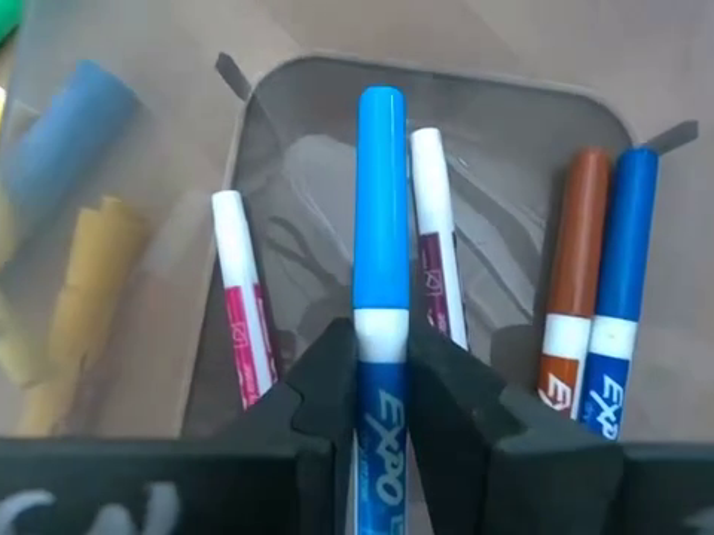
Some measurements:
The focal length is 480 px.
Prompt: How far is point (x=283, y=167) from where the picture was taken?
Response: Approx. 15.1 cm.

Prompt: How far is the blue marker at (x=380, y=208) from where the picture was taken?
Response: Approx. 10.1 cm.

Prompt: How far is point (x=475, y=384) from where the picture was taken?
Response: Approx. 7.4 cm.

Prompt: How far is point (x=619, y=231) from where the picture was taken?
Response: Approx. 13.3 cm.

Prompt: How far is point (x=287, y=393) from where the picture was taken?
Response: Approx. 6.9 cm.

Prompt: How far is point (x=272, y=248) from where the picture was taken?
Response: Approx. 14.9 cm.

